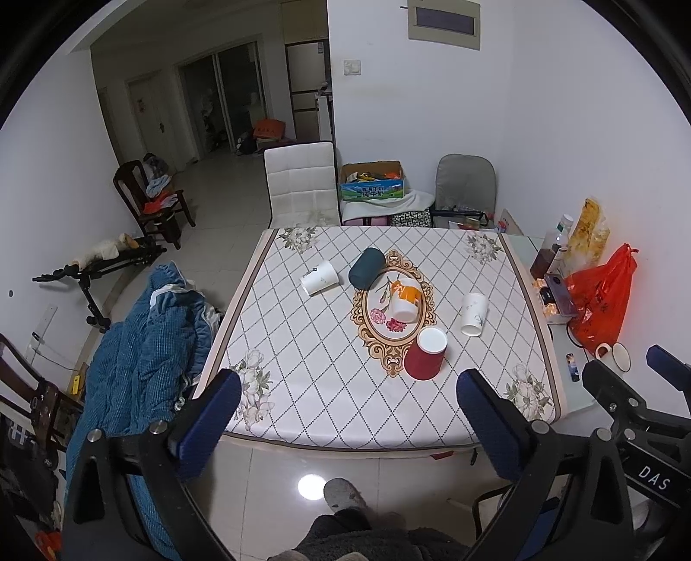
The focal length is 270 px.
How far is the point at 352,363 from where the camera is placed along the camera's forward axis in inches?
22.83

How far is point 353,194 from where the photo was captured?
136.8 cm

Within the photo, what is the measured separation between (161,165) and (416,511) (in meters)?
4.470

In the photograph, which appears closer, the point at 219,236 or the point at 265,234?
the point at 265,234

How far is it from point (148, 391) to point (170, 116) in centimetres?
476.2

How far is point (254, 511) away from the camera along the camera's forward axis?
0.843 metres

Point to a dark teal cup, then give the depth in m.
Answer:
[366, 268], 0.699 m

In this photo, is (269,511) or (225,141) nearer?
(269,511)

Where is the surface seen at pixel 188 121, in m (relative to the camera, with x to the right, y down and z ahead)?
(-2.813, -3.044, 3.276)

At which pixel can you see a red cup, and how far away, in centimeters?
(426, 354), 47.9 centimeters

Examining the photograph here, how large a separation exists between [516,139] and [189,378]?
1.982 meters

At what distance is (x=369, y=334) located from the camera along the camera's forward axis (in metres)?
0.631

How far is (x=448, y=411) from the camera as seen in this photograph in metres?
0.493

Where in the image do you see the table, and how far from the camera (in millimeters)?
(302, 380), 556 millimeters

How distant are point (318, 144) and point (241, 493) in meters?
1.807

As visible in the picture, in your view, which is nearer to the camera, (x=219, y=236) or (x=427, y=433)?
(x=427, y=433)

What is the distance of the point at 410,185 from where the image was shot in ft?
4.994

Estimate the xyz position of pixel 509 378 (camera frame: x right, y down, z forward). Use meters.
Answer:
(0.384, 0.202, 0.523)

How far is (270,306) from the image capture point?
2.287 ft

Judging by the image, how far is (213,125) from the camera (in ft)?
12.262

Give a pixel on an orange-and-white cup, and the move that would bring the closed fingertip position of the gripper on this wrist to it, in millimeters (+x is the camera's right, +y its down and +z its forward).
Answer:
(404, 298), offset (132, -24, 482)
